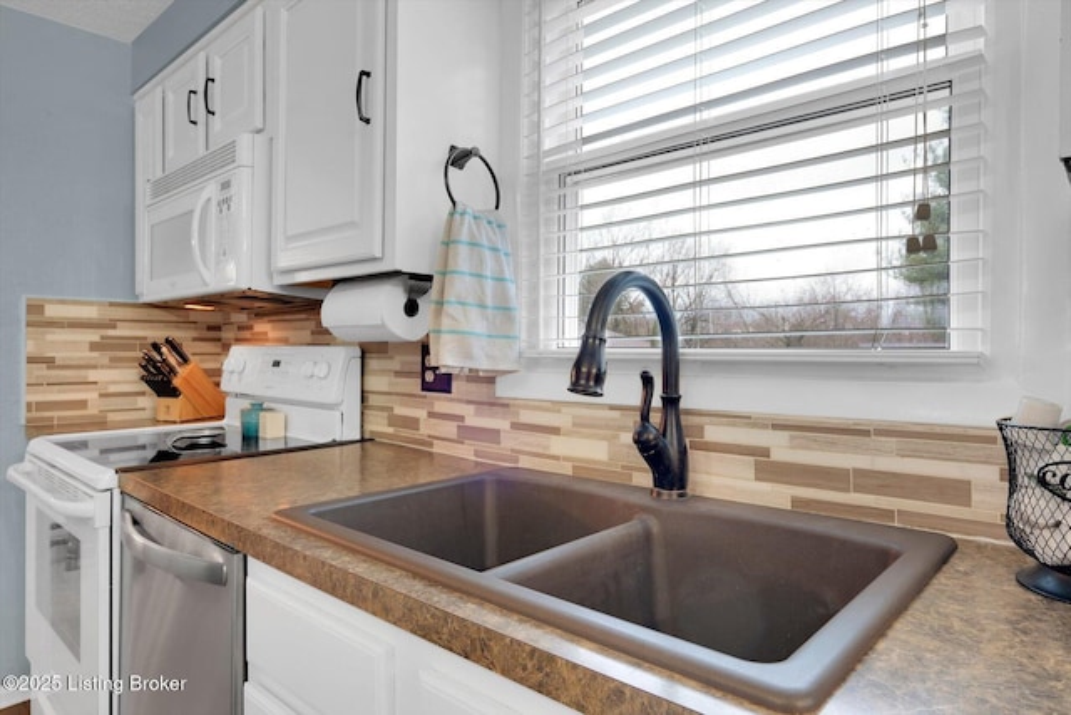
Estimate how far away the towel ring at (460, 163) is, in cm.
146.9
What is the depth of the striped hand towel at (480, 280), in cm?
139.5
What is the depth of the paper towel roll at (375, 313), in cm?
155.7
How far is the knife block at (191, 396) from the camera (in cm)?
250.2
